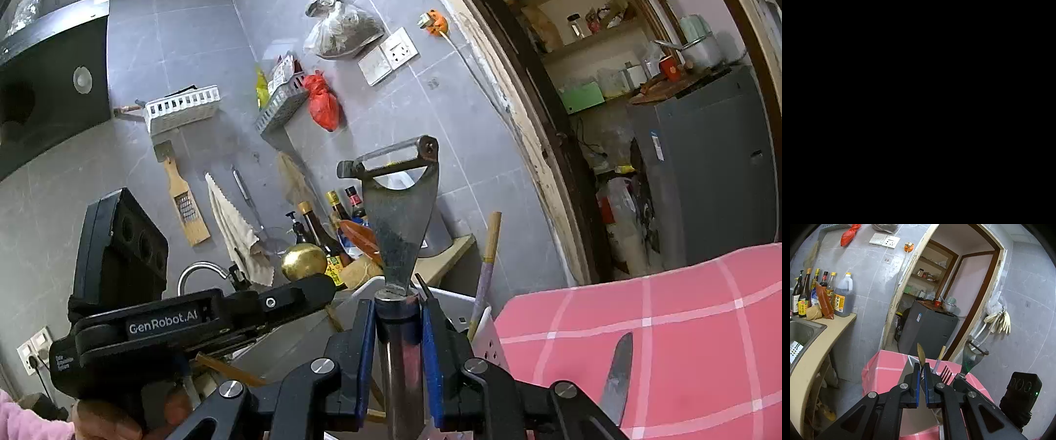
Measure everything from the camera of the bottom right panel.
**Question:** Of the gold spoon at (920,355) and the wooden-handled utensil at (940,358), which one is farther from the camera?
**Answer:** wooden-handled utensil

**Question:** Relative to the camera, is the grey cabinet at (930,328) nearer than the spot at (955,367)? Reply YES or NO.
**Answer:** NO.

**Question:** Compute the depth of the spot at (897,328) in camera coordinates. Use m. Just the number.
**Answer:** 1.624

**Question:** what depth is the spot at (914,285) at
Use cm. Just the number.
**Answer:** 175.3

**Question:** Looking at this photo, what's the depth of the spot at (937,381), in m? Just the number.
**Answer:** 0.093

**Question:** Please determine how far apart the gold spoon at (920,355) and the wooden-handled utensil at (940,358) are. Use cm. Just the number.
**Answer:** 10.1

